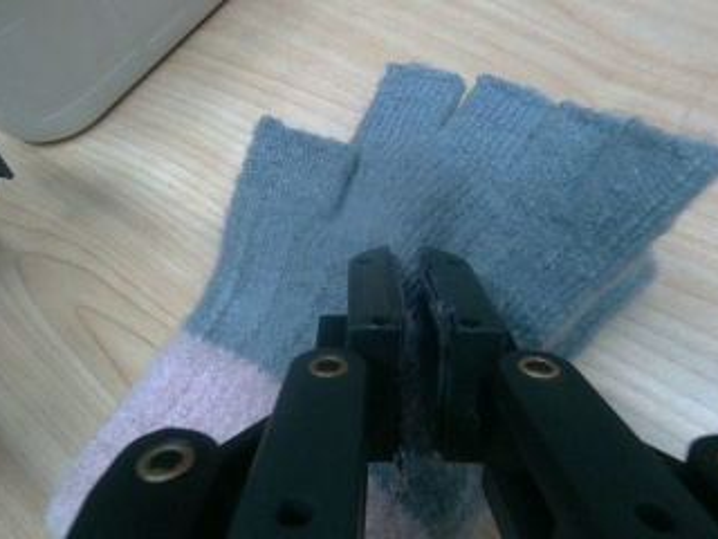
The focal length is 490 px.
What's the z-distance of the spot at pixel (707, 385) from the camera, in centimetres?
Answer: about 14.3 centimetres
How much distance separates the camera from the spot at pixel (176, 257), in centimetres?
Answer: about 18.0 centimetres
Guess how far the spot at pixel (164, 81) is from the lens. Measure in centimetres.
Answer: about 22.1 centimetres
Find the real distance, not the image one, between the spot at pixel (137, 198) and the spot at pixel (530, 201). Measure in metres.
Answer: about 0.153 metres
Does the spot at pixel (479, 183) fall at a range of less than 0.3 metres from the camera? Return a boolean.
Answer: true
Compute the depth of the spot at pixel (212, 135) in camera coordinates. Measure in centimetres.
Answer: about 20.4 centimetres
